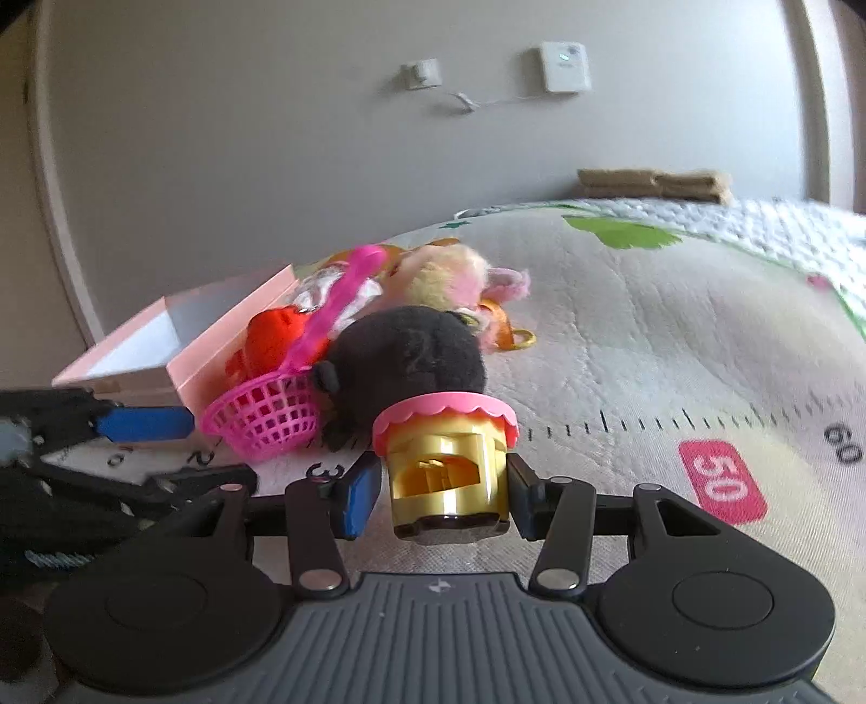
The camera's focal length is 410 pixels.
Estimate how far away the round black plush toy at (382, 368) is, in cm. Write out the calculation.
True size ≈ 7.8 cm
Opposite edges: (324, 391), (472, 335)
Size in pixels = √((472 - 324)² + (391 - 335)²) = 158 px
Distance = focal length × true size / size in pixels = 410 × 7.8 / 158 = 20.2 cm
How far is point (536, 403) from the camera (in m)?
0.23
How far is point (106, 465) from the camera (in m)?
0.25
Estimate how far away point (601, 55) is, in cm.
84.6
